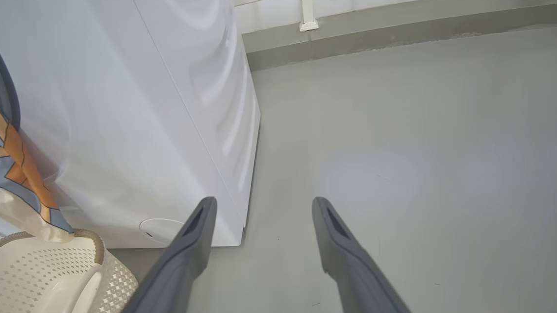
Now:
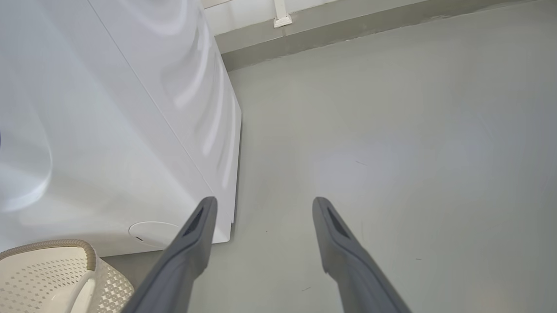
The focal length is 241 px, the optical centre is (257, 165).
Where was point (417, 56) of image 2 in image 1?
[447, 71]
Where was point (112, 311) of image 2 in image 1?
[115, 307]
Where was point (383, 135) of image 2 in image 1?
[407, 151]
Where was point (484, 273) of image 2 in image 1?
[509, 306]
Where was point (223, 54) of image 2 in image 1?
[248, 53]
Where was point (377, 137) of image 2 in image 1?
[401, 152]
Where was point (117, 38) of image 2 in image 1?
[151, 27]
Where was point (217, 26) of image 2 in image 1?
[243, 25]
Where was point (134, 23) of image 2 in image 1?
[169, 13]
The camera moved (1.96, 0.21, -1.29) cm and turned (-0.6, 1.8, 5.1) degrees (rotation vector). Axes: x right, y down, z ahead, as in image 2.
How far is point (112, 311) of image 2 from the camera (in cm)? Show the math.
In image 1: (115, 307)
Lens distortion: too large to triangulate
Depth by eye ≈ 34.8 cm
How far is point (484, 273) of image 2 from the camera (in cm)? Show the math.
In image 1: (509, 306)
Lens distortion: too large to triangulate
Depth by eye ≈ 30.2 cm
